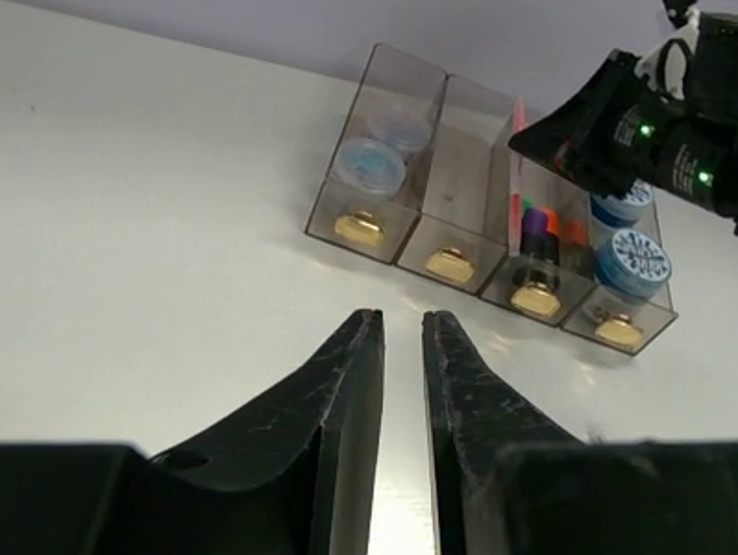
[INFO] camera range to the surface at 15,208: 20.6 inches
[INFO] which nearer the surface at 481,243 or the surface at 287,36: the surface at 481,243
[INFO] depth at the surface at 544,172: 30.0 inches
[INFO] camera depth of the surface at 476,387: 3.9 inches
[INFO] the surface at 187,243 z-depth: 21.8 inches
